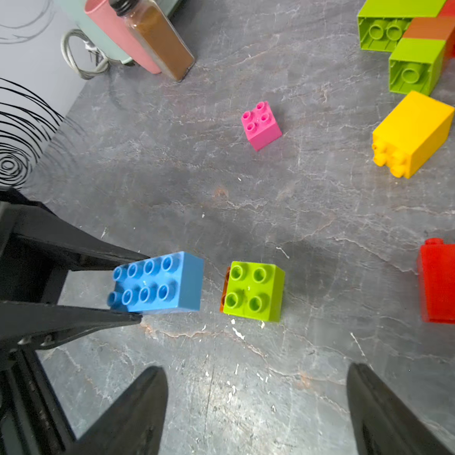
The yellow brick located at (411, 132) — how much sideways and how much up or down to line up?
10 centimeters right and 7 centimeters up, then it's aligned.
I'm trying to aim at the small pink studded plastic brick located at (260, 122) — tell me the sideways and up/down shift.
Move 0 centimeters right and 6 centimeters up to align with the small pink studded plastic brick located at (260, 122).
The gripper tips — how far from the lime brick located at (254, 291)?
6 centimeters in a straight line.
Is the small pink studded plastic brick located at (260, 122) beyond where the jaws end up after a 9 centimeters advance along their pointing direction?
yes
